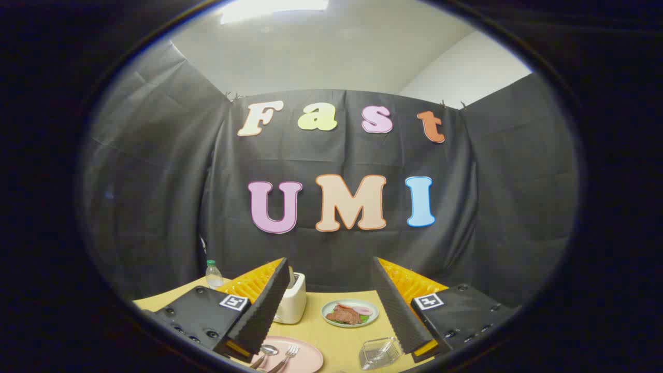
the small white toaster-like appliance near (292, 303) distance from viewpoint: 38.1cm
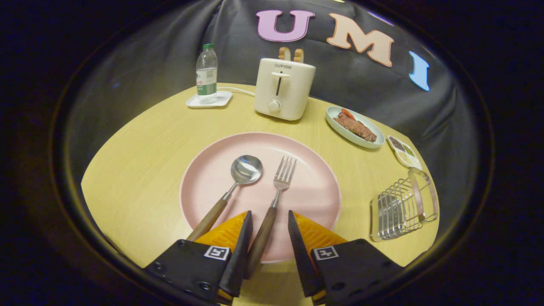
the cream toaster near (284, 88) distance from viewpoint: 27.0cm
